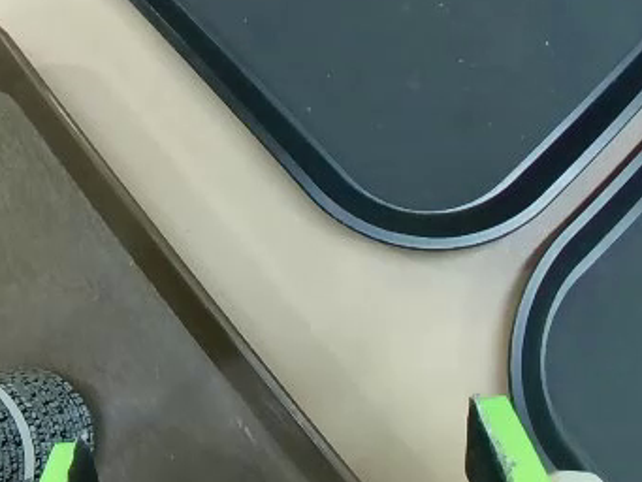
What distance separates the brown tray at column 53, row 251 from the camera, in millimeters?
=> Roughly 250 mm.
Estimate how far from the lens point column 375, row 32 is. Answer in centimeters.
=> About 25.3 cm from the camera.
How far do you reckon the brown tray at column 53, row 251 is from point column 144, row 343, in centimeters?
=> Close to 5.2 cm.
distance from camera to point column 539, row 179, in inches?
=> Depth: 9.6 in.
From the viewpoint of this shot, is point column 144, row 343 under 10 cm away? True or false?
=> false
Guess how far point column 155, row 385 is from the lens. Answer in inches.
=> About 9.6 in from the camera.
